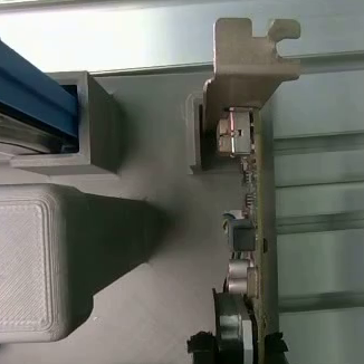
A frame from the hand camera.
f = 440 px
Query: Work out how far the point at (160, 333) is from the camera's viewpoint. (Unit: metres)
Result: 0.216
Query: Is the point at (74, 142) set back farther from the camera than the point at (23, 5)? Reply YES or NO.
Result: NO
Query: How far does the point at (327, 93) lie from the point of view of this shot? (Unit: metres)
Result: 0.218
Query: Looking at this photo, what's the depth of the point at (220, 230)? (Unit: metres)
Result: 0.215
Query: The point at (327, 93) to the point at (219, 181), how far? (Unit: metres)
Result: 0.070
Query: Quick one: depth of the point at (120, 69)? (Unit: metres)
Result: 0.231
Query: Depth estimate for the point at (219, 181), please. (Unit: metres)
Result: 0.217
